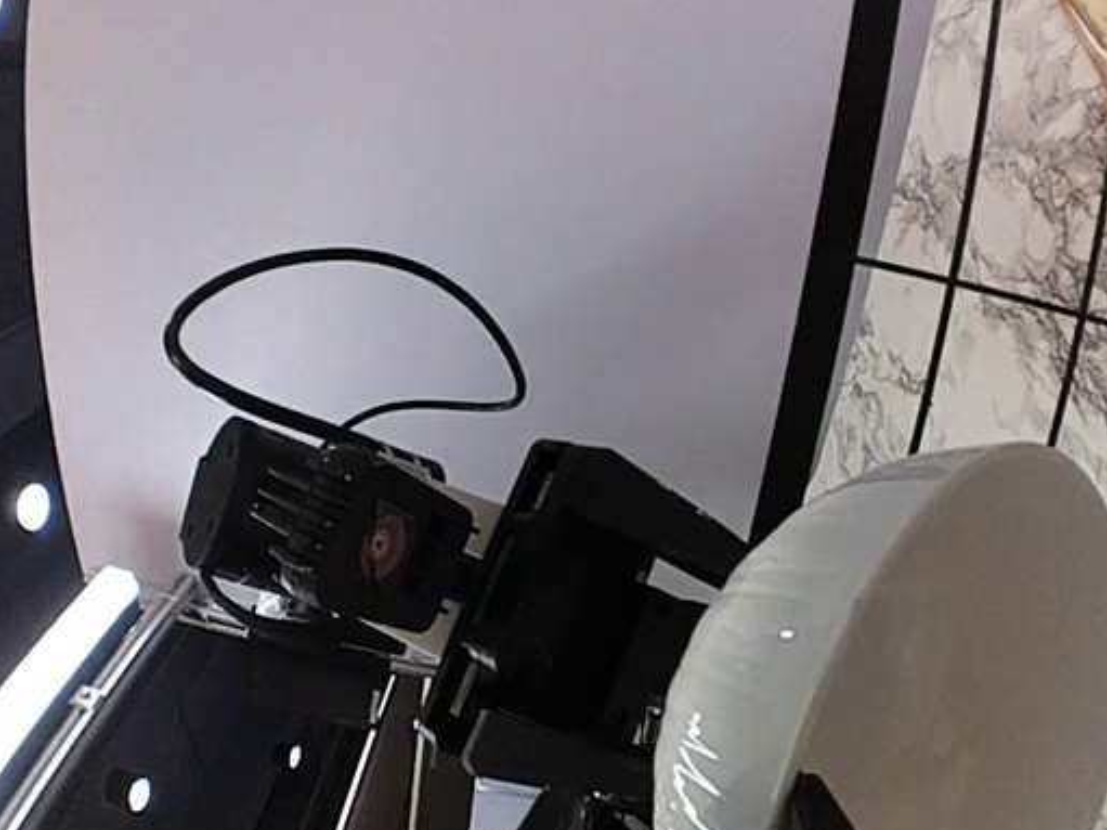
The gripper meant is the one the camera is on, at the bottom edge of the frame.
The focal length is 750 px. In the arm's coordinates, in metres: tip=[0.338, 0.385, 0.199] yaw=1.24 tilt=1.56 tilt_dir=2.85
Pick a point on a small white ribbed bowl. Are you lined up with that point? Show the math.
Small white ribbed bowl: at (917, 646)
Going straight down, the gripper lands at: (673, 814)
Gap right in the image ≈ 0.018 m
Gap up in the image ≈ 0.021 m
Image right, in the arm's axes = (cos(yaw), sin(yaw)) = (cos(1.24), sin(1.24)) = (0.325, 0.946)
Image up, in the arm's axes = (-sin(yaw), cos(yaw)) = (-0.946, 0.325)
Move = gap right × image right + gap up × image up = 0.018 × (0.325, 0.946) + 0.021 × (-0.946, 0.325) = (-0.014, 0.024) m
Goal = tip + move = (0.338, 0.385) + (-0.014, 0.024) = (0.324, 0.409) m
Distance to move = √((-0.014)² + 0.024²) = 0.028 m
Lined up (within 0.02 m)? 0.028 ≥ 0.02, so no
